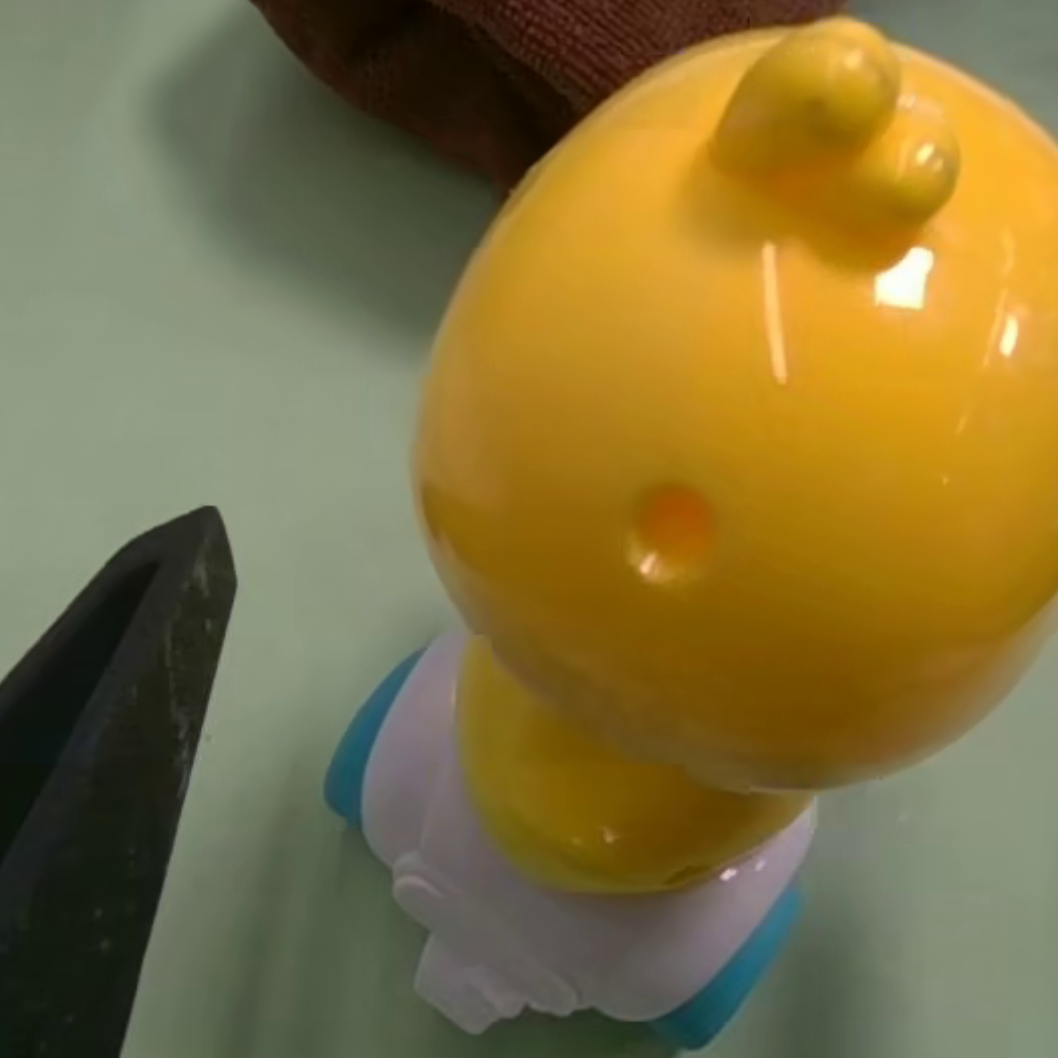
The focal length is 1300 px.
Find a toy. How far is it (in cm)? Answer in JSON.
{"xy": [774, 444], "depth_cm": 7.4}
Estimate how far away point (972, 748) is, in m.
0.185
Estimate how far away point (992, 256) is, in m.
0.076
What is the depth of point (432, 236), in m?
0.209
